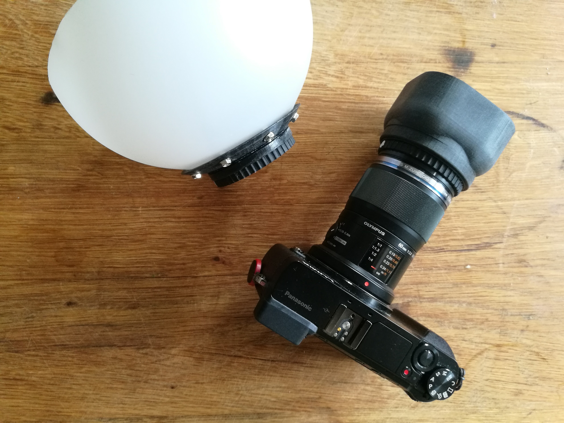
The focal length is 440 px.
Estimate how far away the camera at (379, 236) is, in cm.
26.6
